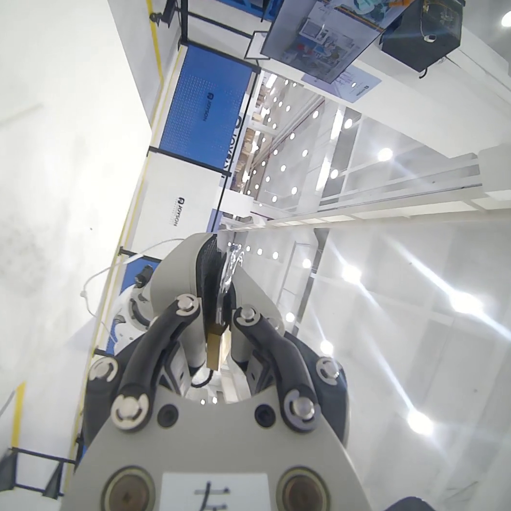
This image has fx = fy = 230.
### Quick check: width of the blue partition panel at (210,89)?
Around 84.0 centimeters, I'd say.

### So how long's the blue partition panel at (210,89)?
Around 134.8 centimeters, longest side.

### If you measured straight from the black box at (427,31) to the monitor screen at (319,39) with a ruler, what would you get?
That's roughly 92.9 centimeters.

